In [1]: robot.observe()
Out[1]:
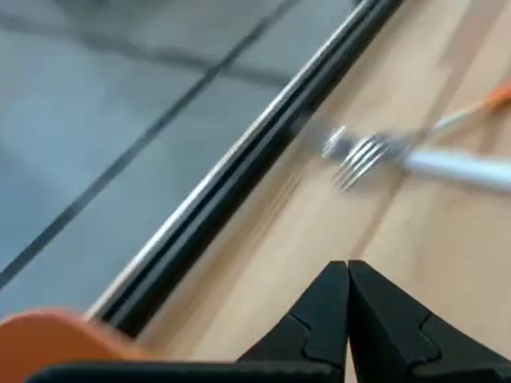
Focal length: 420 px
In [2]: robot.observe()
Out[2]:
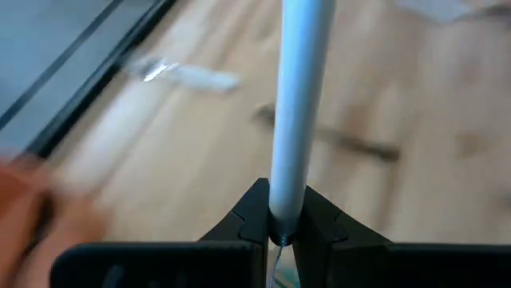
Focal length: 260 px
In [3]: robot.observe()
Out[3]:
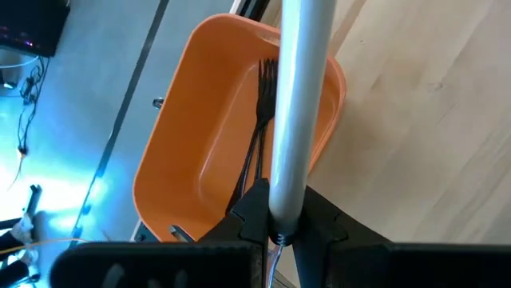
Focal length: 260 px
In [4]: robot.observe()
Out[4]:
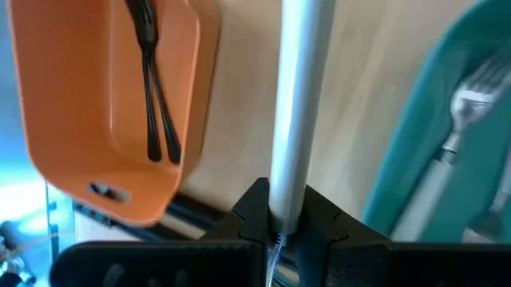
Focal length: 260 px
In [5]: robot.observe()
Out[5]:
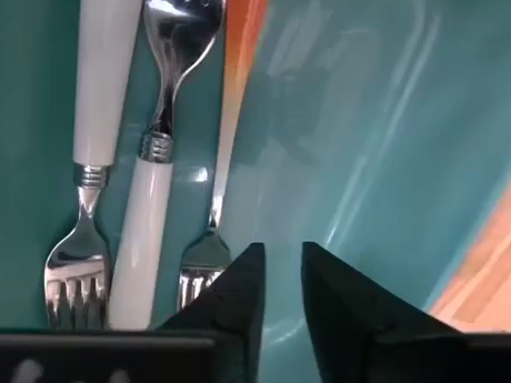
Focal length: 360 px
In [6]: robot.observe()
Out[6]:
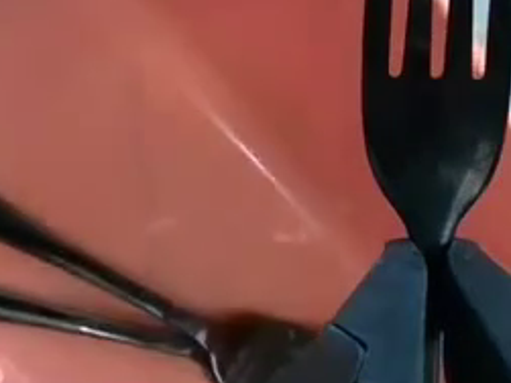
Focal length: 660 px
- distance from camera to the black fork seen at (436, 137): 10.0 centimeters
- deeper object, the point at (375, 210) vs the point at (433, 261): the point at (375, 210)
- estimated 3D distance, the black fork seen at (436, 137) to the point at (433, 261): 2.0 centimeters
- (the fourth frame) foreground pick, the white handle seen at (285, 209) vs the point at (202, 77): the white handle seen at (285, 209)
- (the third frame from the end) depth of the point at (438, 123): 19.0 centimeters
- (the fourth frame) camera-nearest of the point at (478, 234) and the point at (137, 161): the point at (478, 234)
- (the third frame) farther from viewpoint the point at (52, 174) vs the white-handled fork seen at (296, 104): the point at (52, 174)
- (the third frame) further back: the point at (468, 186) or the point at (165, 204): the point at (165, 204)
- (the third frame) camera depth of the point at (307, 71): 5.9 centimeters
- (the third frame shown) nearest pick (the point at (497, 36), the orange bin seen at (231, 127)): the point at (497, 36)
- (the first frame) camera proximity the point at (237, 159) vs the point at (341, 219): the point at (341, 219)
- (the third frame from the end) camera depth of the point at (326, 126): 22.0 centimeters
